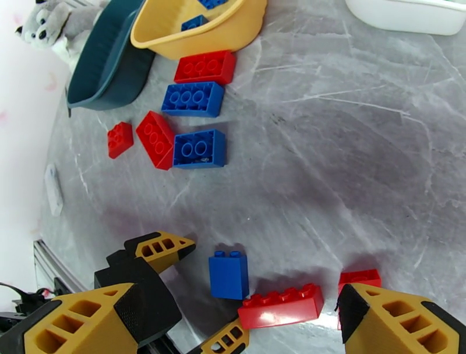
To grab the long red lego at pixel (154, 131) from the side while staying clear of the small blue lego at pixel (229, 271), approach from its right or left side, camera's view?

Left.

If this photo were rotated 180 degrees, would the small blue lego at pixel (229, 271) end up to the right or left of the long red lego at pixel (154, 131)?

Left.

